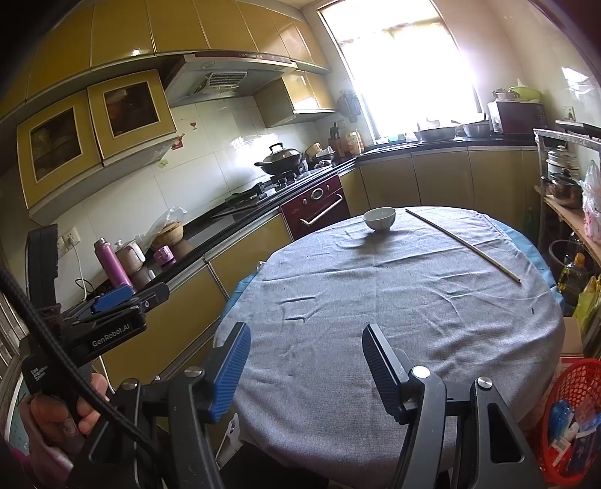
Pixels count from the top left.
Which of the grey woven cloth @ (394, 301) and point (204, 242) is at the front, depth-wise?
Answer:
grey woven cloth @ (394, 301)
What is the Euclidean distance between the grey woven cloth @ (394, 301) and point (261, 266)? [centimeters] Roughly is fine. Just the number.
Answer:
51
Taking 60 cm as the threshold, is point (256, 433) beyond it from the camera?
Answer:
No
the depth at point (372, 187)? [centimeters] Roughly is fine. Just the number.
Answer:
169
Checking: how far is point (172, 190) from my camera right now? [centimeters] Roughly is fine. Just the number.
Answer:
113
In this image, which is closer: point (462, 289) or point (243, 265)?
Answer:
point (462, 289)
